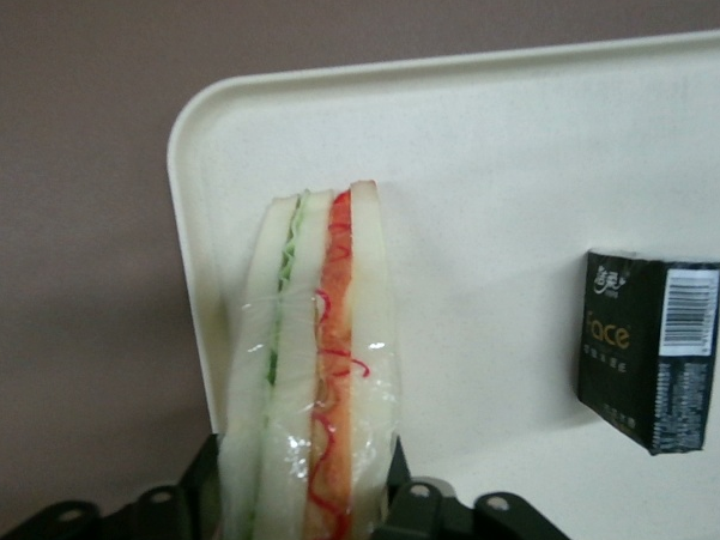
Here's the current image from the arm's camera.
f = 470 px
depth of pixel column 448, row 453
9 in

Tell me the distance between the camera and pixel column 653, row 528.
9 in

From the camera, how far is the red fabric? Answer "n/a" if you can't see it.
n/a

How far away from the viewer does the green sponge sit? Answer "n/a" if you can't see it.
n/a

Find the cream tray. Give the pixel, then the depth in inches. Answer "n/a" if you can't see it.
column 495, row 158, 8 in

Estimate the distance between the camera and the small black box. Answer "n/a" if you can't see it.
7 in

